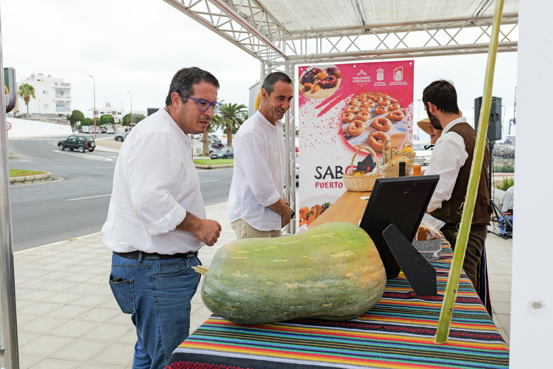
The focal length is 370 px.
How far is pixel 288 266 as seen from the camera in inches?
42.3

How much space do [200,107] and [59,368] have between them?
2329 millimetres

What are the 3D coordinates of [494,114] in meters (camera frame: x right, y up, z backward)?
(3.91, 1.25, -6.63)

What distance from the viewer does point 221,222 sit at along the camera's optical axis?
8.42m

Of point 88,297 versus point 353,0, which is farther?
point 353,0

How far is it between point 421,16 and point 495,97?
81.1 inches

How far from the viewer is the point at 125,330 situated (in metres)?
3.39

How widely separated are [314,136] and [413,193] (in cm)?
485

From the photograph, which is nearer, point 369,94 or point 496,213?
point 369,94

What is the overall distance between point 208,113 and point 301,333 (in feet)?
4.42

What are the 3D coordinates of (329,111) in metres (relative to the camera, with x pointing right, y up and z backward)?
(0.86, 1.18, -5.97)

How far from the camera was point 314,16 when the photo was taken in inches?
236

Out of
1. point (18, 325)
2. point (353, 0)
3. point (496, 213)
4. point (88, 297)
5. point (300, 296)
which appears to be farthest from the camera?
point (496, 213)

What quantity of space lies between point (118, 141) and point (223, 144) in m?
14.7

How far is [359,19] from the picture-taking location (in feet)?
20.2

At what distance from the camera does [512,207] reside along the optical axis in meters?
6.71

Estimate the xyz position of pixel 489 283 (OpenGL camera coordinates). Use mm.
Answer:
(2534, -1175, -4402)

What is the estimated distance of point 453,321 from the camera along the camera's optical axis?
3.53ft

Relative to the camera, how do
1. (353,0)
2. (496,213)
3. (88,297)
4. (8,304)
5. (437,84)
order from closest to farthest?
1. (8,304)
2. (437,84)
3. (88,297)
4. (353,0)
5. (496,213)

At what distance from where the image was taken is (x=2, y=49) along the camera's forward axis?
148cm

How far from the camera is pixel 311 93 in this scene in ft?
19.7

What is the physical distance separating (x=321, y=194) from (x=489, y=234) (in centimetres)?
377
